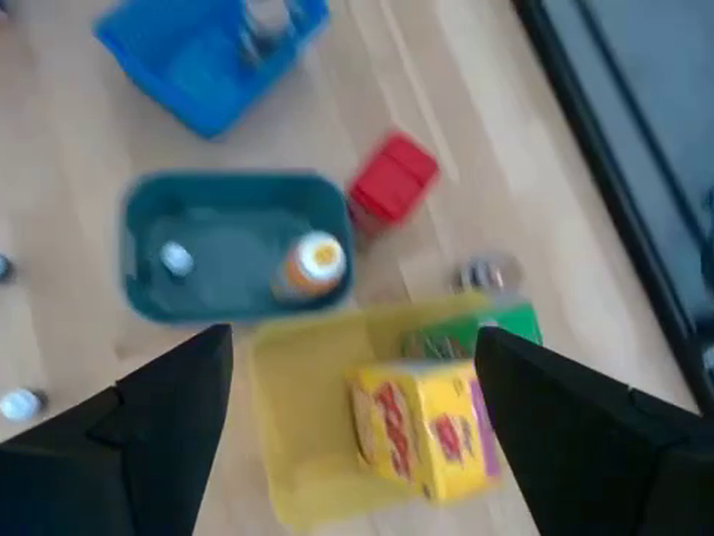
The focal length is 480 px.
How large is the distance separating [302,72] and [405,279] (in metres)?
0.209

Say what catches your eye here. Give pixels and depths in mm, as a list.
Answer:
- small bottle (176,261): 320 mm
- yellow box (420,425): 268 mm
- yellow tray (304,432): 363 mm
- orange-capped bottle (316,267): 293 mm

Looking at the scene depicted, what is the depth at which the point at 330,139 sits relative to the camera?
431mm

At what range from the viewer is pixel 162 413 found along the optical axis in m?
0.067

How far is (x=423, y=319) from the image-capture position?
400mm

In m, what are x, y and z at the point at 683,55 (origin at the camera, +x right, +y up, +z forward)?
(1.107, 0.722, 1.739)

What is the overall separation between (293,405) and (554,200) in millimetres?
321

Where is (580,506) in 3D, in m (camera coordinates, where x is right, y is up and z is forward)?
(0.034, -0.036, 0.076)

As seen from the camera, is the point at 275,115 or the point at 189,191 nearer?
the point at 189,191

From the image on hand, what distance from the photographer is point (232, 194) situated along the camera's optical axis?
35.7cm

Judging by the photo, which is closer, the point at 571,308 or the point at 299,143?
the point at 299,143

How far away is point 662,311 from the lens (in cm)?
49.1

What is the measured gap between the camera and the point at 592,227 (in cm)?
49.9

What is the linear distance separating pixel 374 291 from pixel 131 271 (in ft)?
0.630

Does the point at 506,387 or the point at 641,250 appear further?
the point at 641,250

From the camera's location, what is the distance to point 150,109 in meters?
0.384

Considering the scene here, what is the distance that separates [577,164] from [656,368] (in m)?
0.211

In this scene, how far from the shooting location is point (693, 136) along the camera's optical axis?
1654 millimetres
